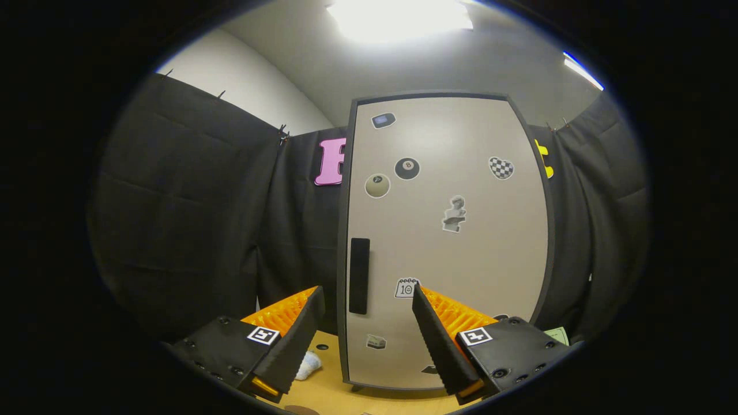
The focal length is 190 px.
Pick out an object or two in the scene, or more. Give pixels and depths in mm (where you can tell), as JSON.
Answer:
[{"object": "greenish paper", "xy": [556, 334]}, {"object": "black vertical handle", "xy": [359, 275], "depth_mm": 271}, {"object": "cabinet", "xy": [450, 242], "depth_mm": 259}]

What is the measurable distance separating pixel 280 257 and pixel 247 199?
0.500m

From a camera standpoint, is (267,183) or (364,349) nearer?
(364,349)

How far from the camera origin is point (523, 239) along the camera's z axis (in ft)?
0.701

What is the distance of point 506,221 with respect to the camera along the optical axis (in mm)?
231

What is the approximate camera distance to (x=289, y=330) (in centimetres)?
7.5

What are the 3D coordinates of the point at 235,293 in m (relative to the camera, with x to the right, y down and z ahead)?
(-0.854, 0.588, 0.815)

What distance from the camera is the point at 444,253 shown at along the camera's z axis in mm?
258

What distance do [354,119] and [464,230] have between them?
1.136ft

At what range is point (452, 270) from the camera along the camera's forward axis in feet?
0.816

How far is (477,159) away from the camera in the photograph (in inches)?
10.46

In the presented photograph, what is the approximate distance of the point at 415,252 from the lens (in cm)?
27.3

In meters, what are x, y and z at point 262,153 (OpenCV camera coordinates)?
(-0.780, -0.472, 1.093)

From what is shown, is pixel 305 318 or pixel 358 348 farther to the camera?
pixel 358 348

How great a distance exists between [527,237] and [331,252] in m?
0.777

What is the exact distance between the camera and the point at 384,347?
0.248 meters

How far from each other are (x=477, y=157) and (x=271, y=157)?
121.7 centimetres
